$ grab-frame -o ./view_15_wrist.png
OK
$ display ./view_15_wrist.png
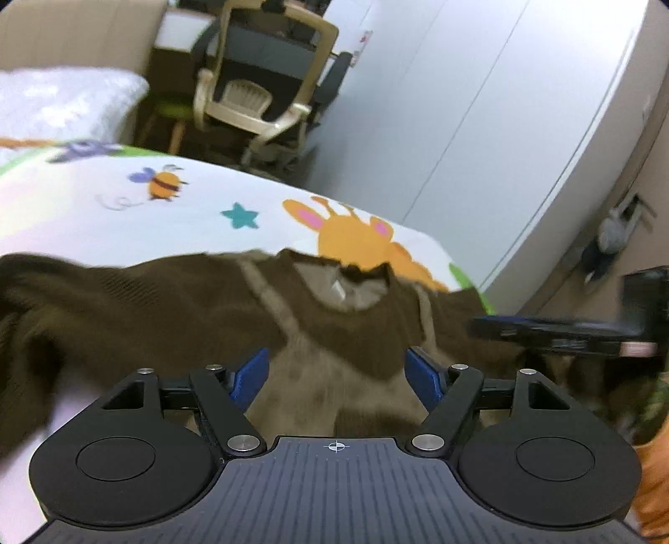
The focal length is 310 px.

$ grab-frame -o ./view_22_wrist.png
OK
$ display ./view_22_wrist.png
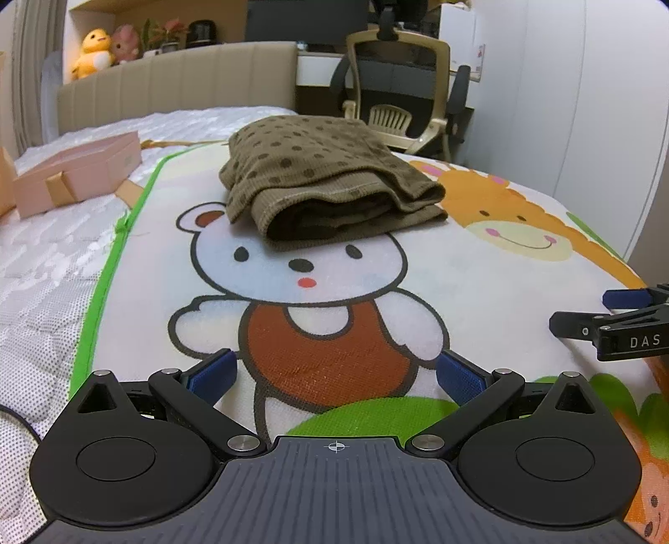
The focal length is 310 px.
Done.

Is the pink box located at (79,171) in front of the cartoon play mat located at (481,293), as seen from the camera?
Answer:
No
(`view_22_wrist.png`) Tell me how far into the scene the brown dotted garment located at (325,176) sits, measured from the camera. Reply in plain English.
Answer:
The depth of the brown dotted garment located at (325,176) is 24 centimeters.
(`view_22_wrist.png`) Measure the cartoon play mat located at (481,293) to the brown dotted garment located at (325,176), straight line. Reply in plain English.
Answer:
Measured point to point, the cartoon play mat located at (481,293) and the brown dotted garment located at (325,176) are 15 centimeters apart.
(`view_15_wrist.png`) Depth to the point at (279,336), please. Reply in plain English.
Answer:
Relative to the camera, the point at (279,336) sits at a depth of 21 centimeters.
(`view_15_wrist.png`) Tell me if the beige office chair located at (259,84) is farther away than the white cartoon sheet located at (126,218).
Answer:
Yes
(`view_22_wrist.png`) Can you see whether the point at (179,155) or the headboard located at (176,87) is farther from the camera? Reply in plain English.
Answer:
For the point at (179,155) versus the headboard located at (176,87), the deeper object is the headboard located at (176,87).
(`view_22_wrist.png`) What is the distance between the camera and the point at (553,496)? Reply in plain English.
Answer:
In camera coordinates, the point at (553,496) has a depth of 4 centimeters.
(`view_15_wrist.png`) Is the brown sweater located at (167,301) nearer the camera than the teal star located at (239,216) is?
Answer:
Yes
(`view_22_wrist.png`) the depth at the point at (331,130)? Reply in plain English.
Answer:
The distance between the lens and the point at (331,130) is 35 centimeters.
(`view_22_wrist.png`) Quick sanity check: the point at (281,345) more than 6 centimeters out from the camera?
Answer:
Yes
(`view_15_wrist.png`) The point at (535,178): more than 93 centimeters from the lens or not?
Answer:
No
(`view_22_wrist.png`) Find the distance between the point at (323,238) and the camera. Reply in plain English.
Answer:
From where the picture was taken, the point at (323,238) is about 25 centimeters away.
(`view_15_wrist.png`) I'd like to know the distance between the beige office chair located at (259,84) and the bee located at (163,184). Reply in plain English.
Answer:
A string stretched from the beige office chair located at (259,84) to the bee located at (163,184) would measure 98 centimeters.
